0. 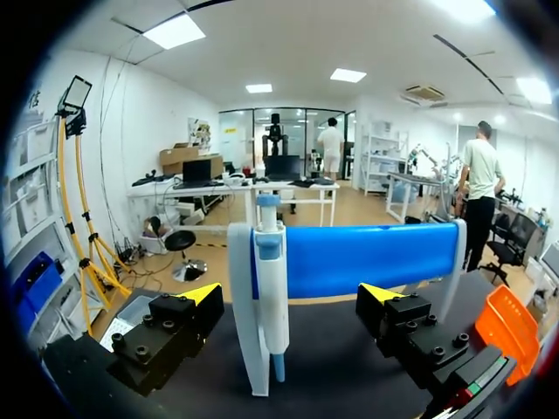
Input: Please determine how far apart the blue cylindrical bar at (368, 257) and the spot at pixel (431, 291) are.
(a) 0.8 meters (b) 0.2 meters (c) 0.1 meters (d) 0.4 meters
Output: d
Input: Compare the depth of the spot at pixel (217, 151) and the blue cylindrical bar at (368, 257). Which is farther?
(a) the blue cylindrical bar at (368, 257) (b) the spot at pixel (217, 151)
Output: b
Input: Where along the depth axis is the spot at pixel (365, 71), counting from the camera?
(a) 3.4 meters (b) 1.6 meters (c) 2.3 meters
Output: c
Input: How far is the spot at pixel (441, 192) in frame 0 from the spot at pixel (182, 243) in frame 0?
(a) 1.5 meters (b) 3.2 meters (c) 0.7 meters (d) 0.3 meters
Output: b
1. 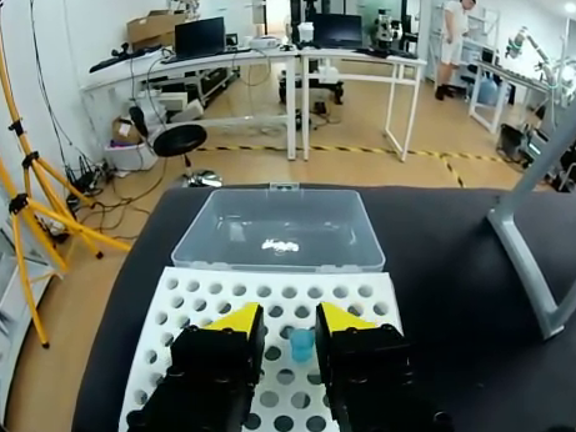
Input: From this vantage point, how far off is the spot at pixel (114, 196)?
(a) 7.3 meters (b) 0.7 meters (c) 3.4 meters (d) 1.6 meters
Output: d
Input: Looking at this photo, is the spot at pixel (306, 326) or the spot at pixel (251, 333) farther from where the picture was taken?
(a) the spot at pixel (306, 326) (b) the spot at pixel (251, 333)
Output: a
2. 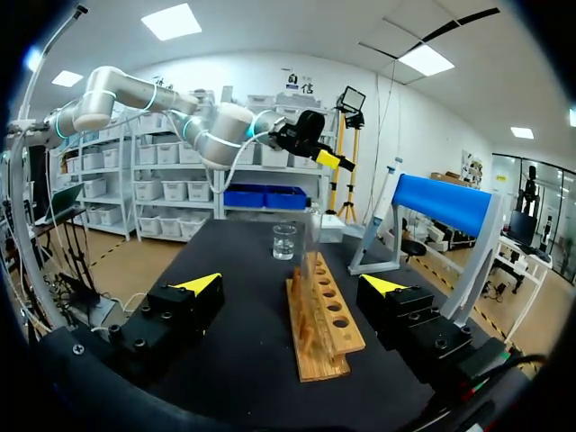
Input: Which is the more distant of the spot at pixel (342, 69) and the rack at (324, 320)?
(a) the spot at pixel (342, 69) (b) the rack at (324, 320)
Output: a
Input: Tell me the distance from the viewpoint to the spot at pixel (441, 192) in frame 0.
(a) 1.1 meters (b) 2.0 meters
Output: b
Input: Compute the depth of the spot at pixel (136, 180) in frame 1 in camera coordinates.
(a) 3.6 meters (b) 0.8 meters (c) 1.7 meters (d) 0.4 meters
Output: c
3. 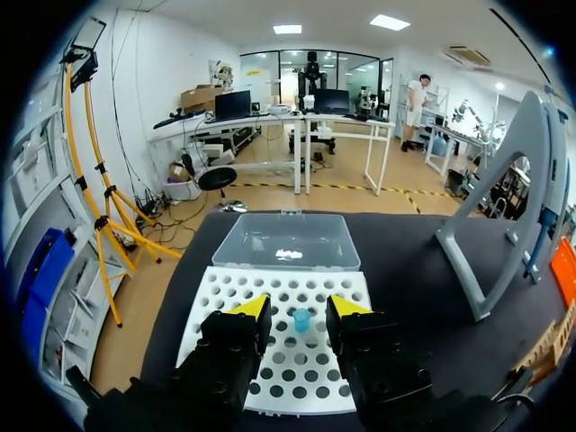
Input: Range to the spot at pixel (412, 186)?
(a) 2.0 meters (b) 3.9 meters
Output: a
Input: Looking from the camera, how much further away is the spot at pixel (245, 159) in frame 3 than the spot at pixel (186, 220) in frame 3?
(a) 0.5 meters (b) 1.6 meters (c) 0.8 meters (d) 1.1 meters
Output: d
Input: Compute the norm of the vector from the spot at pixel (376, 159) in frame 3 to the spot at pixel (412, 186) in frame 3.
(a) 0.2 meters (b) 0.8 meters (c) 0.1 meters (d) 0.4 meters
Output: b
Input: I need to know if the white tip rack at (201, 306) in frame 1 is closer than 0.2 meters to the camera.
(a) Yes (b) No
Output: a
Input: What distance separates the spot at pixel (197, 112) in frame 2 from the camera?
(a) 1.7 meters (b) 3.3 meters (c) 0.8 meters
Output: a
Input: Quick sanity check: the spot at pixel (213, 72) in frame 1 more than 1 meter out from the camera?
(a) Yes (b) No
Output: a
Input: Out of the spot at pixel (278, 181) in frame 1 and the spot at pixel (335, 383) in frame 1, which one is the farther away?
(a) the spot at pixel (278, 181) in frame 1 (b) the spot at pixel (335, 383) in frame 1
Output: a
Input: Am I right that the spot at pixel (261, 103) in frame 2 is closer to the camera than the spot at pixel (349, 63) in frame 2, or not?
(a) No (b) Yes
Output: b
